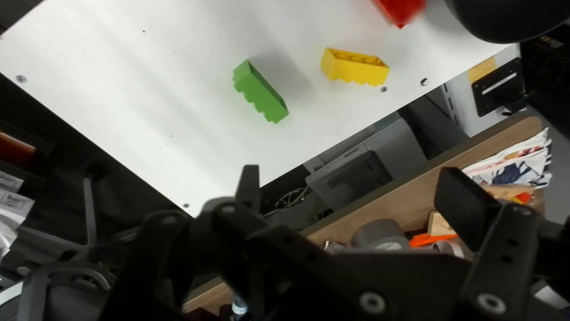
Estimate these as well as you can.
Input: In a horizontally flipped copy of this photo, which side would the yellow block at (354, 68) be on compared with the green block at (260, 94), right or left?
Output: Left.
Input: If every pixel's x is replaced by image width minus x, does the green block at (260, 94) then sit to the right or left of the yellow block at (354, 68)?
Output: Right.
